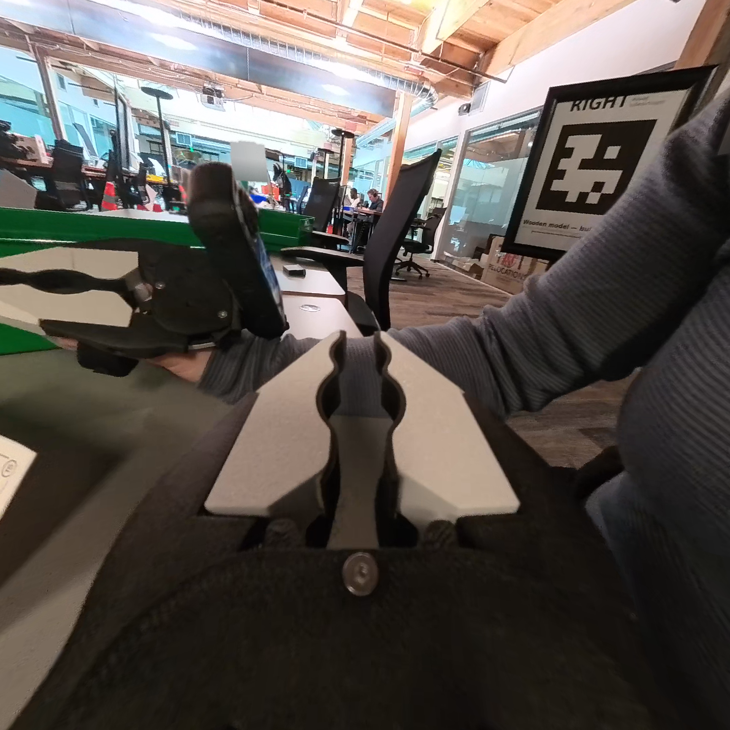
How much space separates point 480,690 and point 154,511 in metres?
0.06

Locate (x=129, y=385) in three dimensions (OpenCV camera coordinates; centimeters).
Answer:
(-20.3, 1.8, 26.5)

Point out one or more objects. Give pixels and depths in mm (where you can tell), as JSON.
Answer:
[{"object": "office chair", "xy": [399, 237], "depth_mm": 962}, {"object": "green bin", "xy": [118, 229]}, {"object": "framed marker sign", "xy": [600, 165], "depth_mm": 589}]

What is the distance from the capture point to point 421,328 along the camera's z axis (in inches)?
12.27

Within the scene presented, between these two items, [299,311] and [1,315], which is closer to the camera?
[1,315]

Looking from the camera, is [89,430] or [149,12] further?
[149,12]

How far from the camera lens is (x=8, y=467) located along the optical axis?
13.3cm

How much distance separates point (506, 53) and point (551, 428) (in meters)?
5.66

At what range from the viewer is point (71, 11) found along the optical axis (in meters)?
3.86

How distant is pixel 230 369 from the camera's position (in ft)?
0.77

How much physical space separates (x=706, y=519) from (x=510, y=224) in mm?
728

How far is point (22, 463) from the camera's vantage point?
136mm

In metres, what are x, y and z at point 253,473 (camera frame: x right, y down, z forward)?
(-0.026, 0.025, 0.071)

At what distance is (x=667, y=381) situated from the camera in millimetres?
178

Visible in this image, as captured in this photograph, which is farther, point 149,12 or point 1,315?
point 149,12

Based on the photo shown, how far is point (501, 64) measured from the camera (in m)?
4.49

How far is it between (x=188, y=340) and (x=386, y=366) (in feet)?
0.48

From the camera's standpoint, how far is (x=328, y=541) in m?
0.17
